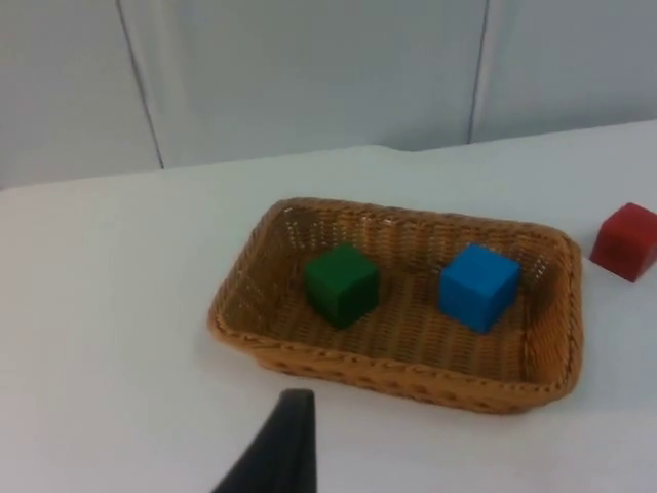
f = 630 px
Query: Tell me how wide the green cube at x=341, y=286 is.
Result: about 6.9 centimetres
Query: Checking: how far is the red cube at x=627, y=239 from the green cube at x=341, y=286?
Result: about 27.5 centimetres
